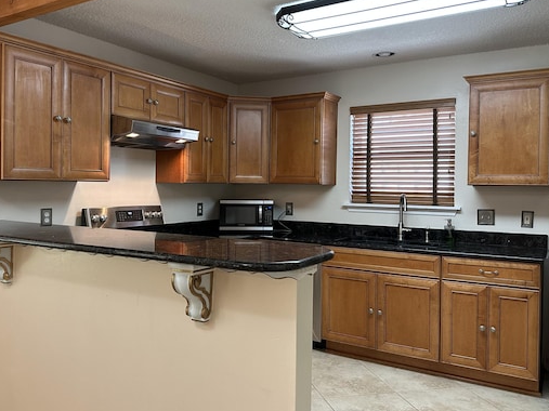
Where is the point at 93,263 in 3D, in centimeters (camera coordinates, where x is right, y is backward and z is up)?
(-80, -202, -25)

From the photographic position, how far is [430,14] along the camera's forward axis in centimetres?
262

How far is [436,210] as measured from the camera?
3.96m

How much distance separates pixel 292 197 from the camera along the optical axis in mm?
4685

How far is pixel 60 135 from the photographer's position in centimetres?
278

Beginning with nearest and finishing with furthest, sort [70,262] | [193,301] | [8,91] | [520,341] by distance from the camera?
[193,301] → [70,262] → [8,91] → [520,341]

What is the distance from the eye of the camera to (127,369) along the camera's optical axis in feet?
6.35

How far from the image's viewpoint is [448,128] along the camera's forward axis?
3.92m

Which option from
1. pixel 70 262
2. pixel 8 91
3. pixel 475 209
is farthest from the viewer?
pixel 475 209

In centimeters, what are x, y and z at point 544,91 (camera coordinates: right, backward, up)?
(185, -326, 79)

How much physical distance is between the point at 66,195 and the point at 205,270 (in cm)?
205

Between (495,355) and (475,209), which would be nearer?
(495,355)

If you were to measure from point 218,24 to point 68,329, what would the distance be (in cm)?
208

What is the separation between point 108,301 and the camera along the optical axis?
1.98 m

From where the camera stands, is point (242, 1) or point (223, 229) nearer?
point (242, 1)

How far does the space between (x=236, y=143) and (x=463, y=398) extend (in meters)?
2.74

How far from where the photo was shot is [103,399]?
6.61 ft

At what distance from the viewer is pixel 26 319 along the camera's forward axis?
7.47 feet

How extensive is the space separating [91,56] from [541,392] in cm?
380

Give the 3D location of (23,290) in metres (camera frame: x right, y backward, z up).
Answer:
(-1.26, -2.28, -0.43)

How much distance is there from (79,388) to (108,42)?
251cm

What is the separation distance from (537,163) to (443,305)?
119cm

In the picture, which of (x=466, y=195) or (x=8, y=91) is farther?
(x=466, y=195)
